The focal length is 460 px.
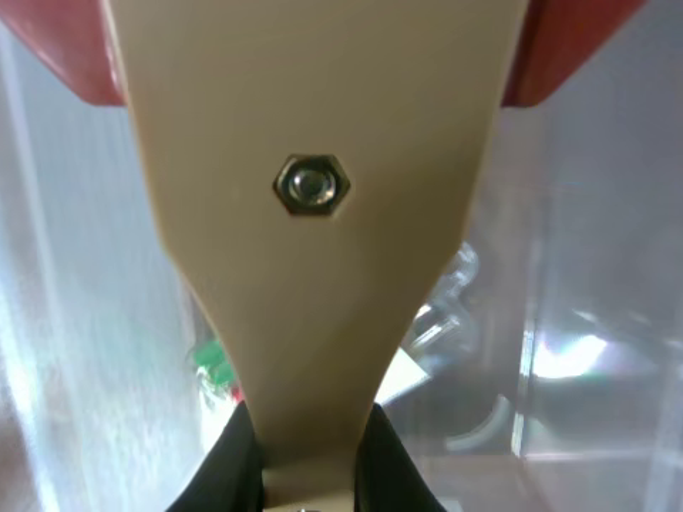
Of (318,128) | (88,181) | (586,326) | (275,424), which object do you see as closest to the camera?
(318,128)

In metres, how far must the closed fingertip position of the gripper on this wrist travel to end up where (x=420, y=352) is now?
0.14

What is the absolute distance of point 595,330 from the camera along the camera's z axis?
22.5cm

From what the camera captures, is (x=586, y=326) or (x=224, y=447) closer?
(x=224, y=447)

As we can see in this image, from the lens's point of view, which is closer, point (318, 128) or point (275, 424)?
point (318, 128)

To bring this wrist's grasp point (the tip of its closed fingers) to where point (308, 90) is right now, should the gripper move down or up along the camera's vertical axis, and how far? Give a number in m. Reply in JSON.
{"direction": "up", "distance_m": 0.052}

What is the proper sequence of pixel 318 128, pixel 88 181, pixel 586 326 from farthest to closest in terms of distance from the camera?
pixel 586 326, pixel 88 181, pixel 318 128

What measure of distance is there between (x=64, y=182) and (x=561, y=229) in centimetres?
22.7

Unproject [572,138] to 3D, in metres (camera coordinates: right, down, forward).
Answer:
(0.098, -0.050, 0.204)

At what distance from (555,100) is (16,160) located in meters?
0.24

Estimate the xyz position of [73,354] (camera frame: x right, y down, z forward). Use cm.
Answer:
(-13.7, 5.0, 22.4)

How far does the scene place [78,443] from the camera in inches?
9.31

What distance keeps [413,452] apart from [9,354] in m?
0.21

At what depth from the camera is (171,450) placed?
0.24 metres

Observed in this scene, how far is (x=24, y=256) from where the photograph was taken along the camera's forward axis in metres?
0.21

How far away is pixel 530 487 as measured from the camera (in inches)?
9.68

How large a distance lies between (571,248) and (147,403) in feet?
0.72

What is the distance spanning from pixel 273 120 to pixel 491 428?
22.9 centimetres

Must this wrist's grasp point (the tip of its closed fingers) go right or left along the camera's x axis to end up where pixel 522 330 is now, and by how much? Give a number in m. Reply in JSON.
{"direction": "right", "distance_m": 0.093}

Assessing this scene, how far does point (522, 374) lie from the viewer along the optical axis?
230 millimetres

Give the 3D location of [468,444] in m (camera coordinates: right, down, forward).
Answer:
(0.064, 0.095, 0.239)

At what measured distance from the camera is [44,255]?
0.693 feet

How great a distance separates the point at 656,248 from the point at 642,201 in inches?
0.91

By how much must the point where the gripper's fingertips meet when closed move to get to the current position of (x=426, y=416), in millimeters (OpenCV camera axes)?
(49, 45, 140)

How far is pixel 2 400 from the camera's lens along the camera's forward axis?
23.0 cm

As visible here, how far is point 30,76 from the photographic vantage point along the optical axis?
0.630 ft

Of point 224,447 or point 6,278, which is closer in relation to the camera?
point 224,447
